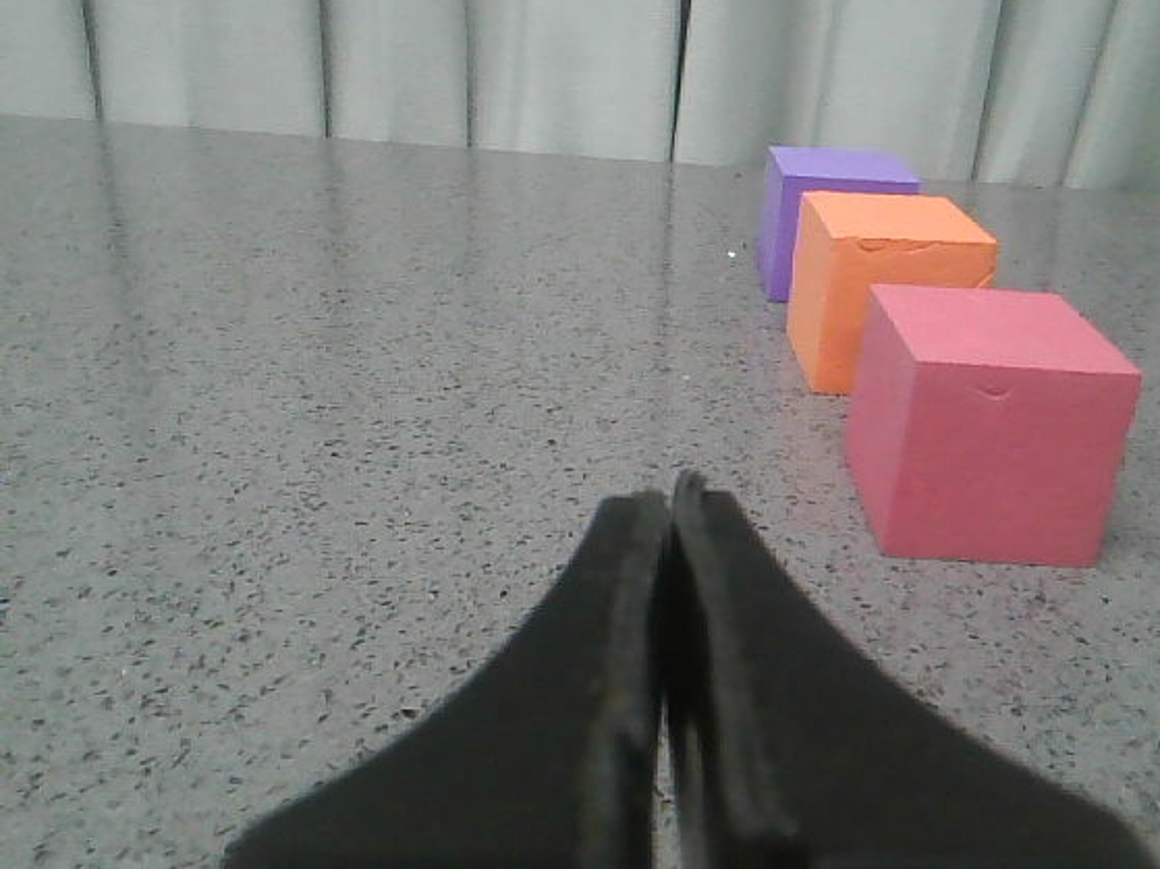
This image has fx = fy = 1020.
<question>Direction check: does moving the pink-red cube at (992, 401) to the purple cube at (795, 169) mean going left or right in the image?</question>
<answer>left</answer>
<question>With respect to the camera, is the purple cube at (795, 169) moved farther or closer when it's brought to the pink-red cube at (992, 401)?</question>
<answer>closer</answer>
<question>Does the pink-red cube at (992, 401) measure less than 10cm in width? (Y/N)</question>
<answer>Y</answer>
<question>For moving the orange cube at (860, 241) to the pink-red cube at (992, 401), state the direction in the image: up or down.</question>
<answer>down</answer>
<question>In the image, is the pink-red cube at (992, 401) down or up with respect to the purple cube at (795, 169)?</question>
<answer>down</answer>
